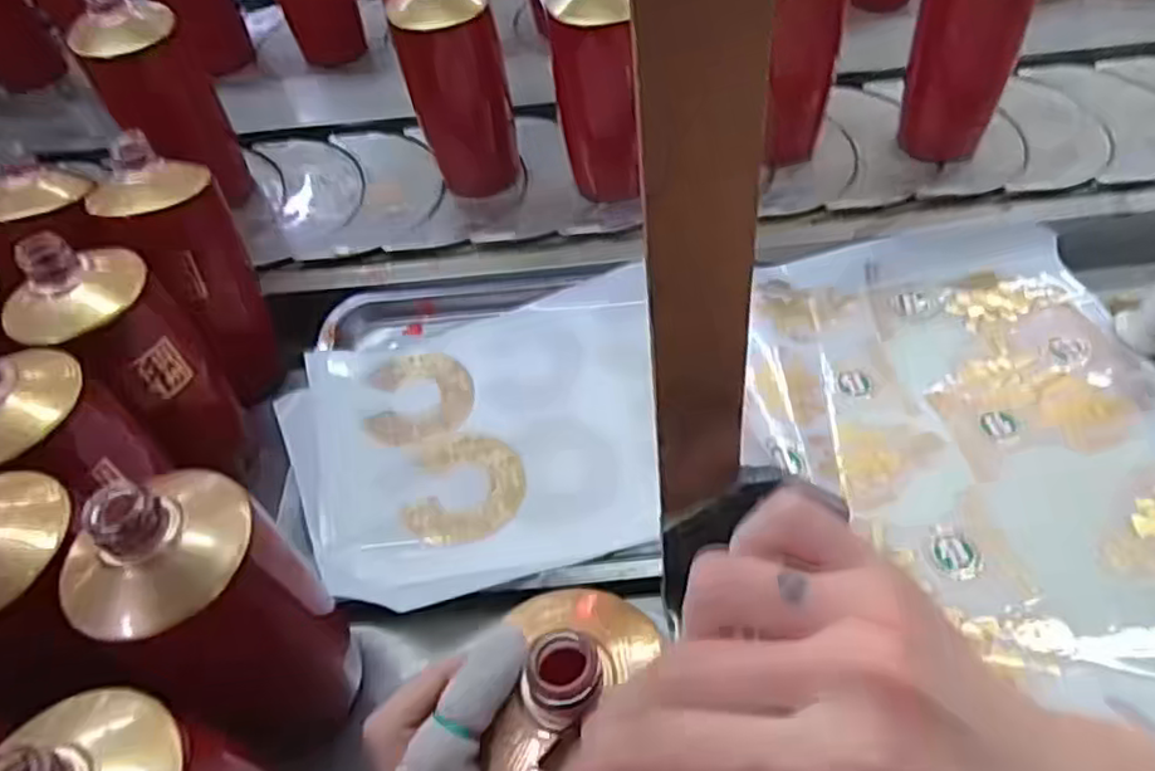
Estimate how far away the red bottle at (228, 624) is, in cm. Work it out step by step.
Endpoints: (101, 488), (328, 734)
Actual size ≈ 16.0 cm
Apparent size = √((328 − 101)² + (734 − 488)²) = 335 px
Focal length ≈ 770 px
Distance = focal length × actual size / apparent size = 770 × 16.0 / 335 = 36.8 cm
